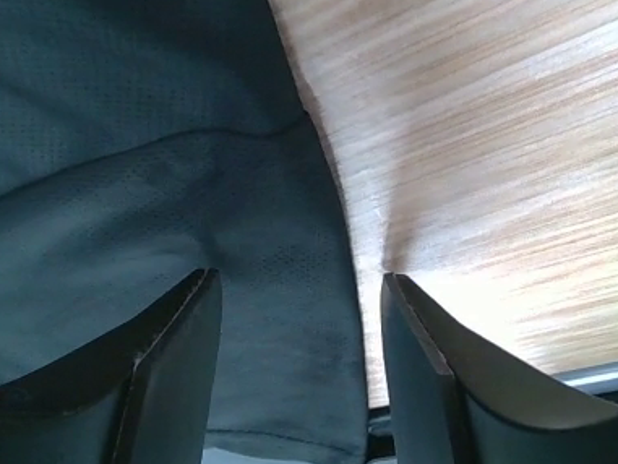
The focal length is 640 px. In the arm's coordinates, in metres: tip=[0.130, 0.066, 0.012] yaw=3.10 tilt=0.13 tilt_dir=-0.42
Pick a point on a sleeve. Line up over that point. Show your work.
Sleeve: pixel (274, 223)
Going straight down, the gripper lands at: (297, 279)
Offset right in the image: about -0.005 m
Offset up in the image: about 0.019 m
Image right, in the arm's axes = (cos(yaw), sin(yaw)) = (cos(3.10), sin(3.10)) = (-0.999, 0.042)
Image up, in the arm's axes = (-sin(yaw), cos(yaw)) = (-0.042, -0.999)
Move = offset right * image right + offset up * image up = -0.005 * (-0.999, 0.042) + 0.019 * (-0.042, -0.999) = (0.004, -0.019) m
Goal = tip + move = (0.130, 0.066) + (0.004, -0.019) = (0.134, 0.047) m
Length of the move = sqrt(0.004^2 + (-0.019)^2) = 0.019 m
Already lined up (within 0.02 m)? 0.019 < 0.02, so yes
